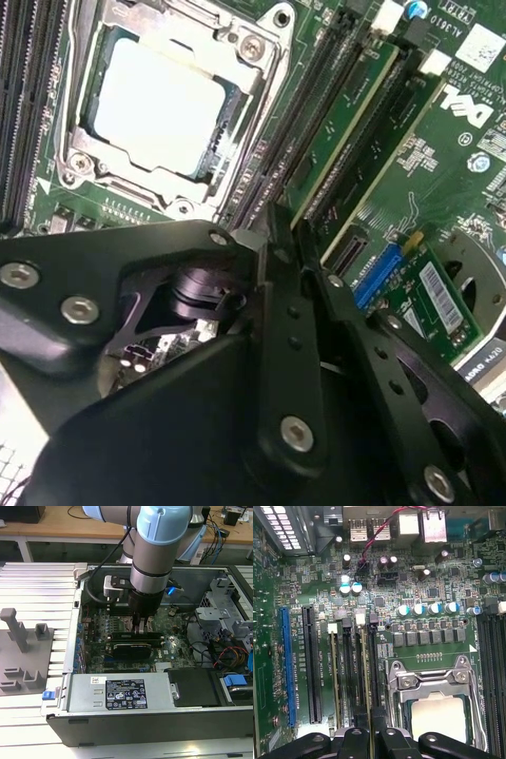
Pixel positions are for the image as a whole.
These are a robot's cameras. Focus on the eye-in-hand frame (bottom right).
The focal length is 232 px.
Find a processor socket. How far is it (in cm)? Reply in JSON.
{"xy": [434, 712], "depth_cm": 18.2}
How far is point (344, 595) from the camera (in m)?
0.188
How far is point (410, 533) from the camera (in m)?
0.166
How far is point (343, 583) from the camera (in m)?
0.187
